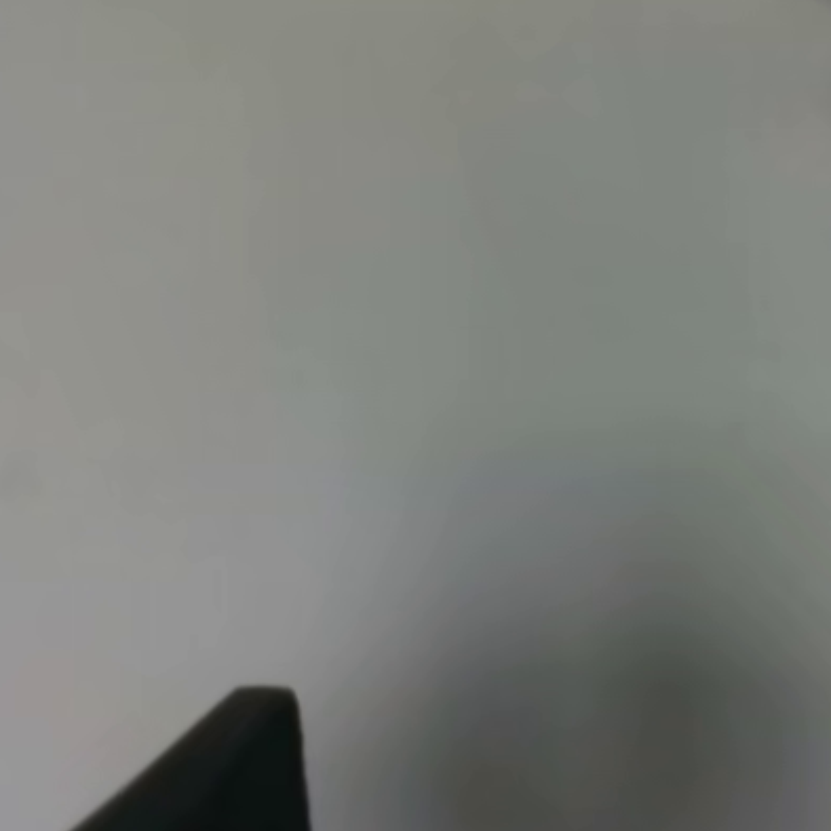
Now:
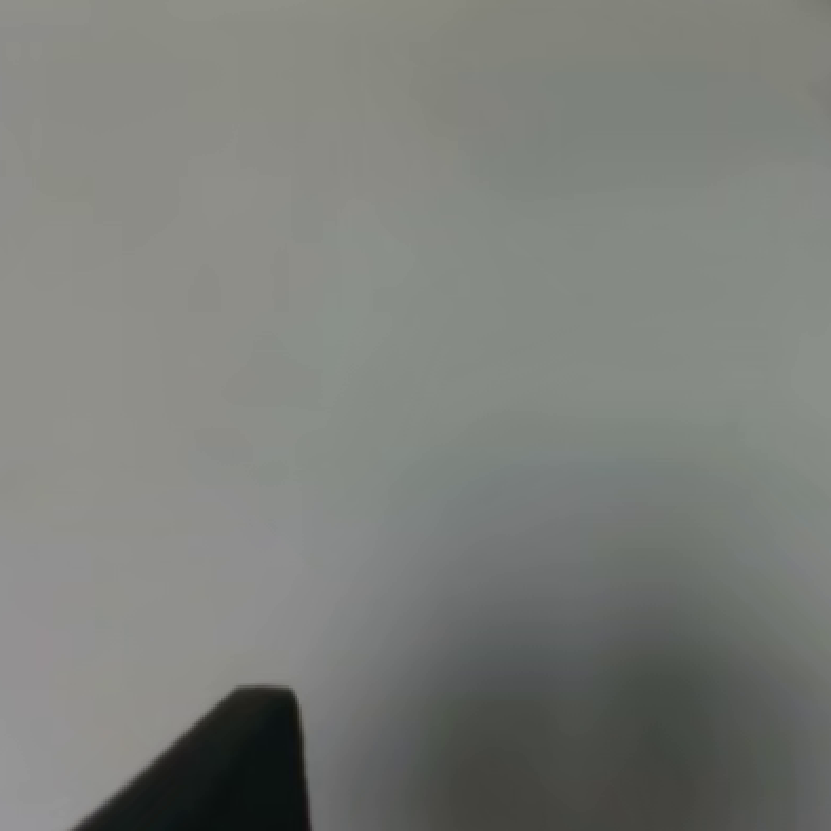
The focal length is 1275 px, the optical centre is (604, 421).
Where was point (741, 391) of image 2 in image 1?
[741, 392]
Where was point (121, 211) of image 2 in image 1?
[120, 214]
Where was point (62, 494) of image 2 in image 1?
[61, 497]
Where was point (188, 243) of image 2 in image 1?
[187, 246]
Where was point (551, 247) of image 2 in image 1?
[550, 249]
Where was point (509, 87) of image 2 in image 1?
[508, 89]
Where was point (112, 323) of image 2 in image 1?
[111, 326]
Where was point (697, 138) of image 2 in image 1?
[696, 139]
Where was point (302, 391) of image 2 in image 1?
[302, 393]
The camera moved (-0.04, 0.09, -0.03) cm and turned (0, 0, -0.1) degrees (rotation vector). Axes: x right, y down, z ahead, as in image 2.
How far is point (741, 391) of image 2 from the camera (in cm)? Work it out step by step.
Same point in image 1: (741, 392)
Lens distortion: small
Without the rotation = (741, 392) rotated by (0, 0, 0.1) degrees = (741, 392)
Shift in y = 392 - 391 = 1 px, too small to triangulate
Estimated depth: about 40.1 cm
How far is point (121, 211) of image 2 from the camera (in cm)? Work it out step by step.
Same point in image 1: (120, 214)
Lens distortion: small
Without the rotation = (120, 214) rotated by (0, 0, 0.1) degrees = (120, 213)
Shift in y = 213 - 211 = 2 px, too small to triangulate
Estimated depth: about 42.4 cm
